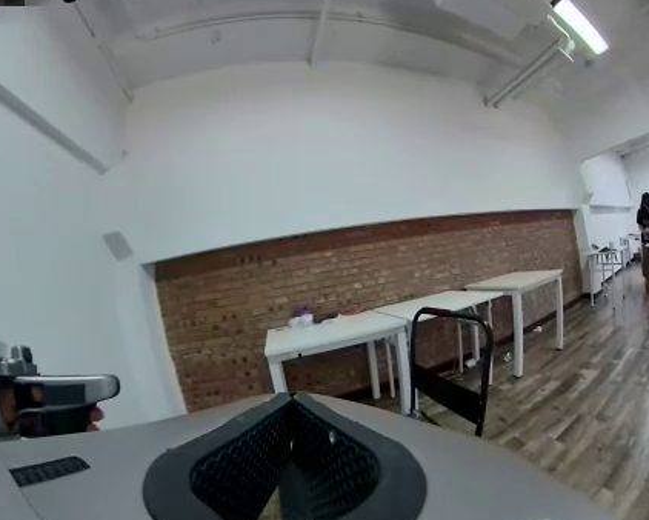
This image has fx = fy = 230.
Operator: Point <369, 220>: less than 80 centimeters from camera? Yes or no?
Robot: No.
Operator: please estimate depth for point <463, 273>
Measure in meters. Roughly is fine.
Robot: Point <463, 273> sits about 2.11 meters away.
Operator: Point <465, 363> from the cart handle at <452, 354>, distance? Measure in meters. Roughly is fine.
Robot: 0.14 meters or so.
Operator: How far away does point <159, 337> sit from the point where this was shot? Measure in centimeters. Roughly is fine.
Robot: 142 centimeters or so.
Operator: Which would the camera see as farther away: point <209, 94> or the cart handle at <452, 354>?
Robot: The cart handle at <452, 354> is deeper.
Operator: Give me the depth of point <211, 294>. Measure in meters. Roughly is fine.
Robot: Depth: 1.61 meters.
